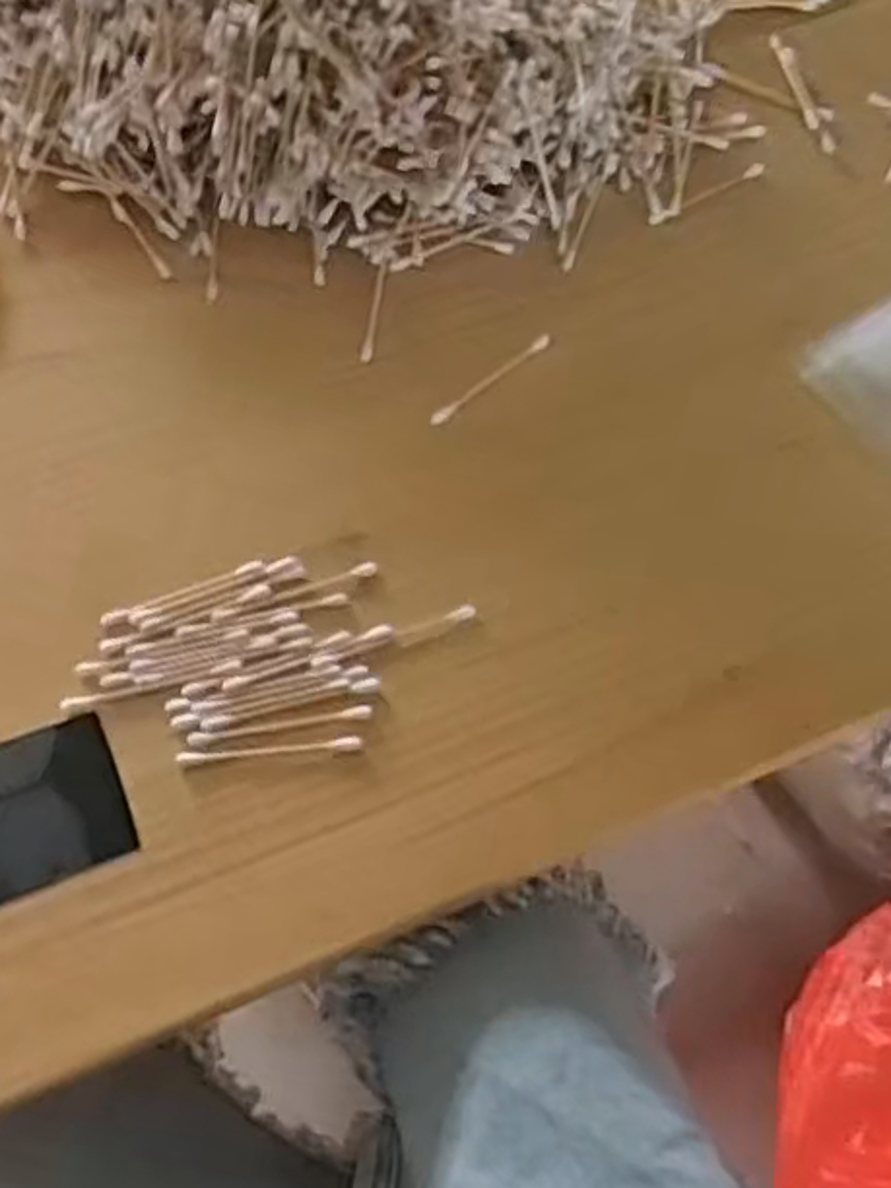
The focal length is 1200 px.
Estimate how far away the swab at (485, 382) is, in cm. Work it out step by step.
Edges: (430, 424), (552, 336)
Physical size ~ 7.0 cm
Size in the image = sqrt((552 - 430)**2 + (424 - 336)**2) = 150 px
Depth = focal length * physical size / size in the image = 1200 * 7.0 / 150 = 56.0 cm
